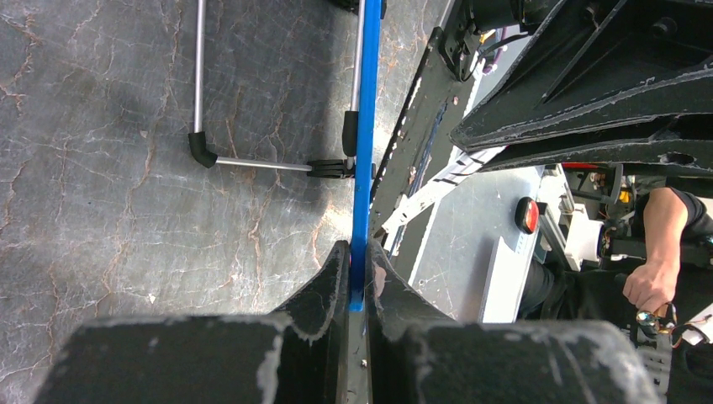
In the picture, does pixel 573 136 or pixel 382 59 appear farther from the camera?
pixel 382 59

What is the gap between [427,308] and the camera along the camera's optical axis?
3.24 inches

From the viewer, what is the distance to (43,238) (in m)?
0.193

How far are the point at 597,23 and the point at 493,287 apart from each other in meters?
0.533

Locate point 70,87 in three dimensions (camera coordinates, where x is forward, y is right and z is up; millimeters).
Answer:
(193, -157, 62)

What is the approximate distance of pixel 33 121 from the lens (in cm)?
18.4

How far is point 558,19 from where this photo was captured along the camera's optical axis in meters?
0.148

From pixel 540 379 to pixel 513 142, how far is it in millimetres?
133

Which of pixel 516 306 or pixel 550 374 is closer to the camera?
pixel 550 374

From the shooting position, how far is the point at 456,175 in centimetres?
16.3

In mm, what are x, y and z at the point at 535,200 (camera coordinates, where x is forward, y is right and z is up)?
(722, 344, 5)

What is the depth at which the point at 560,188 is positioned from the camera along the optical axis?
2.789 ft

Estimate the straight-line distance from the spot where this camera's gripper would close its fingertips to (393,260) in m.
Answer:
0.283

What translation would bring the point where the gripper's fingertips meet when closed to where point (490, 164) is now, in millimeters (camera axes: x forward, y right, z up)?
(16, 60, 36)

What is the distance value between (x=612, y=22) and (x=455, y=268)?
17.81 inches

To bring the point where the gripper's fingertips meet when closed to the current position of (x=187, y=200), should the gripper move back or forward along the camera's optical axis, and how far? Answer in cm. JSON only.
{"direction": "forward", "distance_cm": 9.7}

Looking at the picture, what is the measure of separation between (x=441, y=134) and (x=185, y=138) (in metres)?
0.329

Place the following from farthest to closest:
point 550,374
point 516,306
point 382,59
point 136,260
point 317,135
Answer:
1. point 516,306
2. point 382,59
3. point 317,135
4. point 136,260
5. point 550,374

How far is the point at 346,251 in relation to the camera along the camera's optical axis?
0.130 metres

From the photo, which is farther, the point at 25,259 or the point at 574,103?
the point at 25,259

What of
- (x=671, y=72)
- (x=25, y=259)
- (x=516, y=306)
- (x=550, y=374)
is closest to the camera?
(x=550, y=374)

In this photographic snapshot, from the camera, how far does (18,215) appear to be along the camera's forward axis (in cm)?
18.4

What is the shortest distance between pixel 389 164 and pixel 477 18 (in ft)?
0.802

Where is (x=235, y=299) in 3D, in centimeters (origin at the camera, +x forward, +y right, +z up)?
(28.2, -9.9, -7.5)

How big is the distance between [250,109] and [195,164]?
2.33 inches

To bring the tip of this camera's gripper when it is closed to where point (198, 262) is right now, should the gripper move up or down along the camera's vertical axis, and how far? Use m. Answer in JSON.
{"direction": "down", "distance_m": 0.023}

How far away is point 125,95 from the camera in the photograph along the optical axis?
213mm
